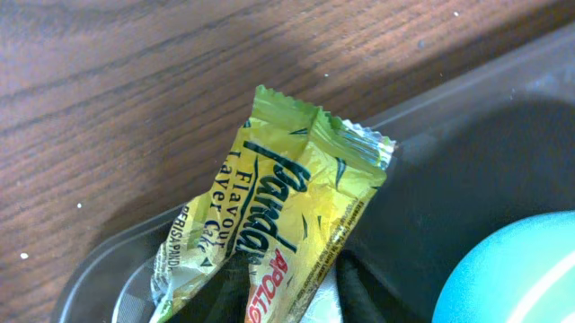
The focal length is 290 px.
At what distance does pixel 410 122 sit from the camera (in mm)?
113

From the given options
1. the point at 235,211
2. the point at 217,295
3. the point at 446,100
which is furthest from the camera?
the point at 446,100

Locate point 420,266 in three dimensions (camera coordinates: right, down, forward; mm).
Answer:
(51, 41, 115)

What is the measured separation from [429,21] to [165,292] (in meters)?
0.14

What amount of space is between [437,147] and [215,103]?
9.0 centimetres

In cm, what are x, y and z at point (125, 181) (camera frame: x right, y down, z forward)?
(-6.8, 0.8, 12.0)

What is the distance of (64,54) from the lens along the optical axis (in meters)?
0.12

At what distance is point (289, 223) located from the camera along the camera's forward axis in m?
0.09

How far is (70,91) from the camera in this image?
0.396ft

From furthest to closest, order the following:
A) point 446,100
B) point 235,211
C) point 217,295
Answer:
1. point 446,100
2. point 235,211
3. point 217,295

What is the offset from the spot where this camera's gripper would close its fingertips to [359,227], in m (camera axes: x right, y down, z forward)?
(0.028, -0.008, 0.020)

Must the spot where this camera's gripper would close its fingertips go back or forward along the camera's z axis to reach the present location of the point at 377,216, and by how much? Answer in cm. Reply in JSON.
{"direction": "forward", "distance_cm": 2.0}

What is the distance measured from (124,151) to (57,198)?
35 mm

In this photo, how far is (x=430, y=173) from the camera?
0.376ft

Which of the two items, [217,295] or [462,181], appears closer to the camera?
[217,295]

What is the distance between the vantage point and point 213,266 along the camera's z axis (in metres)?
0.09

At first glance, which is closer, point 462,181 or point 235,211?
point 235,211

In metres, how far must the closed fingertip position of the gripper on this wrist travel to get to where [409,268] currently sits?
0.05

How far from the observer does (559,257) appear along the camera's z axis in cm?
6.8

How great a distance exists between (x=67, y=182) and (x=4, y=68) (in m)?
0.06

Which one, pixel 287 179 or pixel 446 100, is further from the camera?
pixel 446 100

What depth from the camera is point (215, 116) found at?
0.12 meters

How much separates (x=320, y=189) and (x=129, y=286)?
9.1cm

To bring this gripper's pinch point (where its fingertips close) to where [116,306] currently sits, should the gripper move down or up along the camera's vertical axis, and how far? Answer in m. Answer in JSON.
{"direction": "down", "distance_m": 0.024}

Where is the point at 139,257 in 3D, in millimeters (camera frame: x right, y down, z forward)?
(-60, 38, 116)

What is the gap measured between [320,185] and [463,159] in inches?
2.71

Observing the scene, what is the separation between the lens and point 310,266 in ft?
0.27
